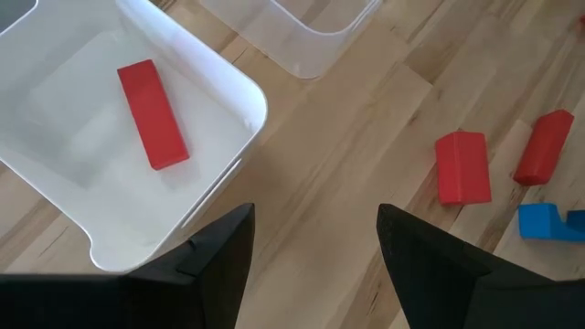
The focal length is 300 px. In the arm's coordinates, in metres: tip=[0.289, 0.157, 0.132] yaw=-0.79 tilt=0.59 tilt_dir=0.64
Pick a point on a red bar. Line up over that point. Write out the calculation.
Red bar: at (153, 115)
Where the gripper would land: (290, 230)
Error right in the picture ≈ -0.116 m
Error up in the picture ≈ 0.091 m
Picture right, in the arm's axes = (cos(yaw), sin(yaw)) = (cos(-0.79), sin(-0.79)) = (0.704, -0.710)
Picture up, in the arm's axes = (-sin(yaw), cos(yaw)) = (0.710, 0.704)
Move = error right * picture right + error up * picture up = -0.116 * (0.704, -0.710) + 0.091 * (0.710, 0.704) = (-0.017, 0.146) m
Goal = tip + move = (0.289, 0.157) + (-0.017, 0.146) = (0.272, 0.303) m
Distance to move = sqrt((-0.017)^2 + 0.146^2) = 0.147 m
Lined up before the move (within 0.02 m)? 0.147 >= 0.02, so no
